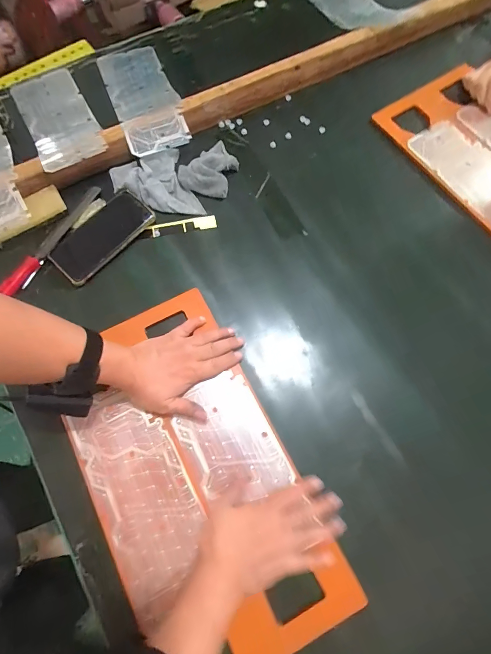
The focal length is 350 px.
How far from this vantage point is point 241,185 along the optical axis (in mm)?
573

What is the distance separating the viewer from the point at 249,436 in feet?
1.467

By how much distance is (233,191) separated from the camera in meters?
0.570

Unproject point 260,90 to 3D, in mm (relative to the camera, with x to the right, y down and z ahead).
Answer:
(25, -411, 619)

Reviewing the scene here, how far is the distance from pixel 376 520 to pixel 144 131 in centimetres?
70.0

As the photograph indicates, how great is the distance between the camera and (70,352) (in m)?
0.355

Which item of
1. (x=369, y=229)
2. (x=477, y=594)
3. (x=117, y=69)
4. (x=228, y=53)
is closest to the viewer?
(x=369, y=229)

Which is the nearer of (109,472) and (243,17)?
(109,472)

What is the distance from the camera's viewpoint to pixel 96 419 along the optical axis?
44.7 centimetres

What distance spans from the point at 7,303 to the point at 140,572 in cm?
33.0

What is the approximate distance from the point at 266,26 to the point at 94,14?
1.337 feet

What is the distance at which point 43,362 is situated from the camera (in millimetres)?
340

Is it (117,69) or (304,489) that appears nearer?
(304,489)

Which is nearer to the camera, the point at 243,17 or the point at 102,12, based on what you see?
the point at 243,17

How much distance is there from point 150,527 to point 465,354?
0.502 meters

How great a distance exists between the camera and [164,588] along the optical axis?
388mm

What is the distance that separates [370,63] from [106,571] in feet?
2.993

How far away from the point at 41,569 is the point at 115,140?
88.7 cm

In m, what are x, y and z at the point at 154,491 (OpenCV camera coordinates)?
(-0.112, 0.203, 0.421)

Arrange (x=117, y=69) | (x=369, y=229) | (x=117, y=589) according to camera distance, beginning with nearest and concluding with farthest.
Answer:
(x=117, y=589) → (x=369, y=229) → (x=117, y=69)

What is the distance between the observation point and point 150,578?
15.37 inches

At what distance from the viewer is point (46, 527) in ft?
3.475

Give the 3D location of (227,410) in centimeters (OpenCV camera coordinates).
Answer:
(-2.5, 11.1, 45.7)
